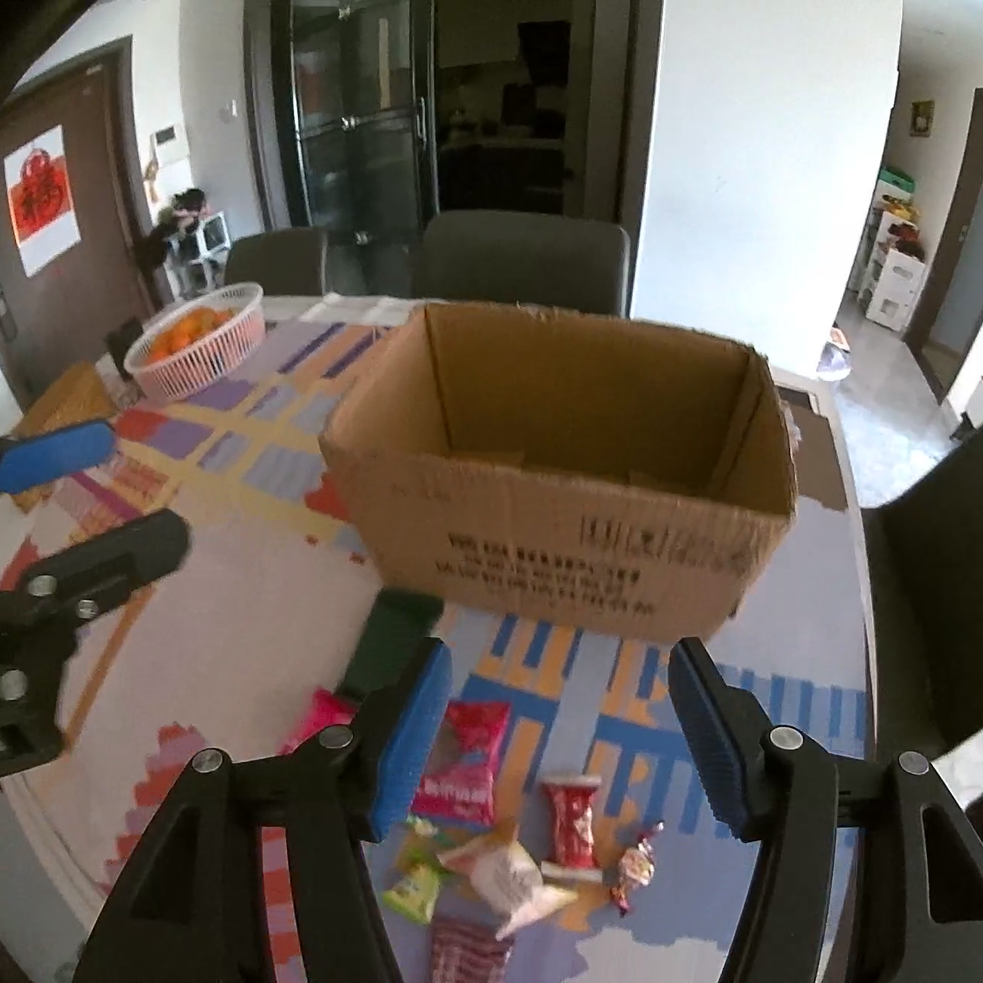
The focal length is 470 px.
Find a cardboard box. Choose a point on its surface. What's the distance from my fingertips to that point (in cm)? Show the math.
Where the fingertips would meet: at (564, 649), depth ≈ 12.9 cm
Cardboard box: at (601, 520), depth ≈ 20.5 cm
Ahead = object depth - fingertip depth = 20.5 - 12.9 = 7.6 cm
Right of the fingertips ≈ 1.7 cm
Down from the fingertips ≈ -3.7 cm
Total distance = √(ahead² + right² + down²) = √(7.6² + 1.7² + (-3.7)²) = 8.6 cm
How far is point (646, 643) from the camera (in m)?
0.306
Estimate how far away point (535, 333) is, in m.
0.296
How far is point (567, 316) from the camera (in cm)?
28.3
